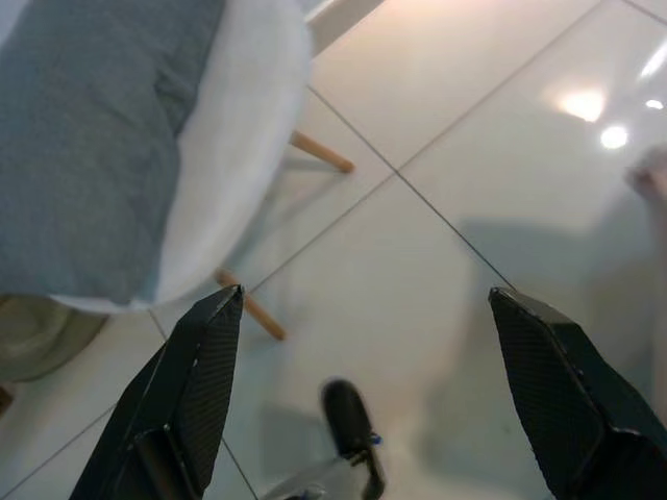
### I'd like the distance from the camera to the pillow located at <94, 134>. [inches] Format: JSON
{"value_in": 15.8}

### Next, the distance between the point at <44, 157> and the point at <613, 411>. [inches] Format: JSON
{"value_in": 18.9}

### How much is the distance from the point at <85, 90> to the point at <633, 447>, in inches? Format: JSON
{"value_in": 20.0}

